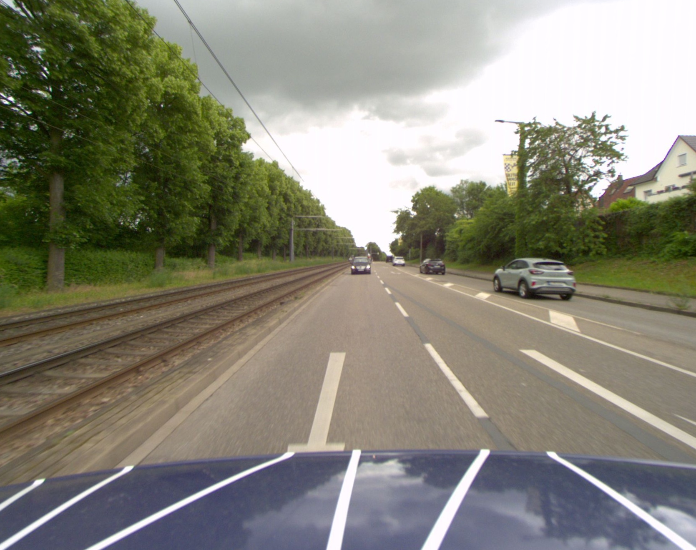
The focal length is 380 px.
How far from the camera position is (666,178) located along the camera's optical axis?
37.9 metres

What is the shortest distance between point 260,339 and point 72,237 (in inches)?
510

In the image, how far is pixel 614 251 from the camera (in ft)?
73.3

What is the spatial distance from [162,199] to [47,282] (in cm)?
947

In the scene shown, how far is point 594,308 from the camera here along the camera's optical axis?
41.1 ft

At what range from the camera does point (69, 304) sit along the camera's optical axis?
508 inches

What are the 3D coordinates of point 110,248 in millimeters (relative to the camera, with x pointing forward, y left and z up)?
(22437, 13807, 1557)

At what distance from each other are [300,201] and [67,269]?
40.7 meters

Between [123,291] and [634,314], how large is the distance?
19.5 meters

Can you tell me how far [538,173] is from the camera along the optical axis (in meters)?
23.1

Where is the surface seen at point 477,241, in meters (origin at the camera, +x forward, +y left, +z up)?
(37.29, -12.93, 3.38)

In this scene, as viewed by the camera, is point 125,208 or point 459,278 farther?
point 459,278

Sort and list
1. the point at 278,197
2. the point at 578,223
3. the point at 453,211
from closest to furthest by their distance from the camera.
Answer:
the point at 578,223, the point at 278,197, the point at 453,211

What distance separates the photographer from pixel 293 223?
5548 cm

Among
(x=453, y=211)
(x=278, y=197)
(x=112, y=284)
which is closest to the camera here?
(x=112, y=284)

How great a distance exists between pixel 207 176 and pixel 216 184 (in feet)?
2.79

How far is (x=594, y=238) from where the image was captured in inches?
818

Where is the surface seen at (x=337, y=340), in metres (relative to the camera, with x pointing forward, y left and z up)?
(7.72, 0.20, -1.32)

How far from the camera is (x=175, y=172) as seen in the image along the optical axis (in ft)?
71.8

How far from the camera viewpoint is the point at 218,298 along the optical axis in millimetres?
16583

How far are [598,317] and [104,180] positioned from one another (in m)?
21.0

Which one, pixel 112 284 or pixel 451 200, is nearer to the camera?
pixel 112 284

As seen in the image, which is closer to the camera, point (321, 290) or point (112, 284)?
point (321, 290)
